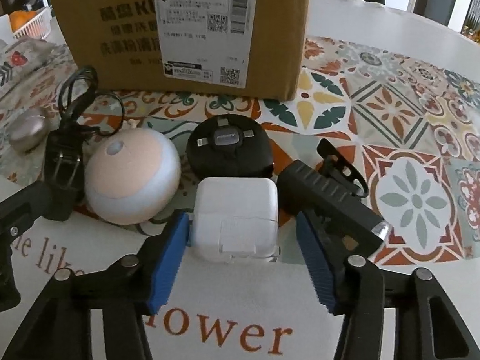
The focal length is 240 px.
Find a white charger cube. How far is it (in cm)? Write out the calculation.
Pixel: (234, 219)
Edge pixels: (192, 220), (277, 220)
Span in pixels = 277 - 192 = 85 px
Real span ≈ 4.2 cm
Distance from the camera = focal length × real span / span in pixels = 240 × 4.2 / 85 = 11.9 cm
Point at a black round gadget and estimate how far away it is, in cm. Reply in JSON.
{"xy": [227, 142], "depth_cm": 15.0}
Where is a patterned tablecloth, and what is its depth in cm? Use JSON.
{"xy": [415, 101], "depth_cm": 21.6}
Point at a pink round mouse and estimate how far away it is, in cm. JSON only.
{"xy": [131, 180], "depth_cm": 13.0}
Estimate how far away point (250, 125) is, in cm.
16.0
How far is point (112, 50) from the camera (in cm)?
18.7
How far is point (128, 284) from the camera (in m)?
0.063
